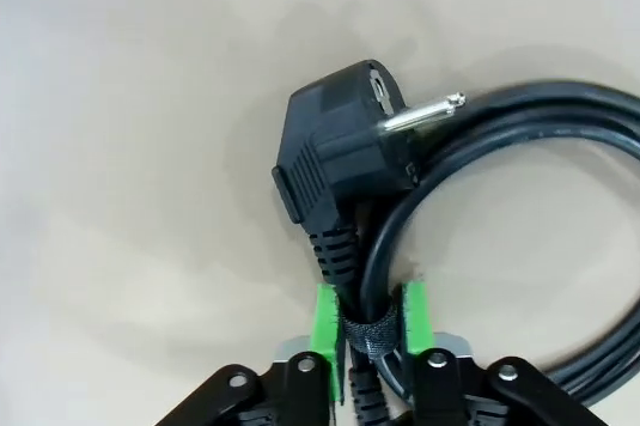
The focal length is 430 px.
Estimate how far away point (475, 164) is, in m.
0.140
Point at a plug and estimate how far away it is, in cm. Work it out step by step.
Position in the image: (346, 150)
Edges: (285, 123), (400, 191)
Size in pixels = sqrt((400 - 285)^2 + (191 - 123)^2) = 134 px
Actual size: about 3.6 cm
Distance = focal length * actual size / size in pixels = 430 * 3.6 / 134 = 11.6 cm
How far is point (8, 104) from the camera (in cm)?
11.7
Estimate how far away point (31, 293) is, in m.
0.147
